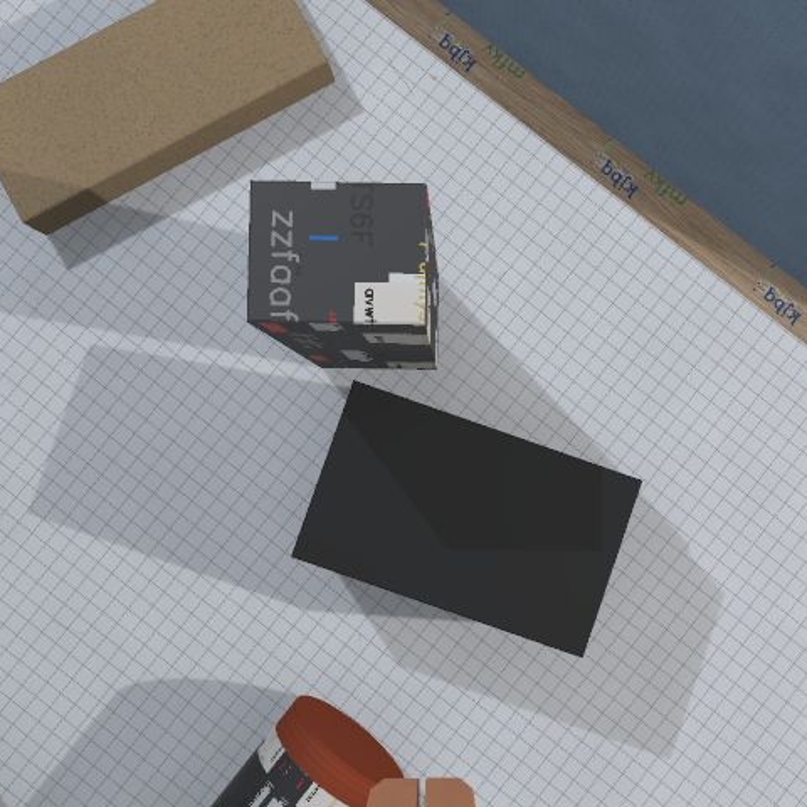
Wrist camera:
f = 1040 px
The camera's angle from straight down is 4°.
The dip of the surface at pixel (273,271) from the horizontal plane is 0°.
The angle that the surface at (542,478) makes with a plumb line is 90°.
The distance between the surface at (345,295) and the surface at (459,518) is 14 cm.
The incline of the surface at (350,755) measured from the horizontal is 89°.
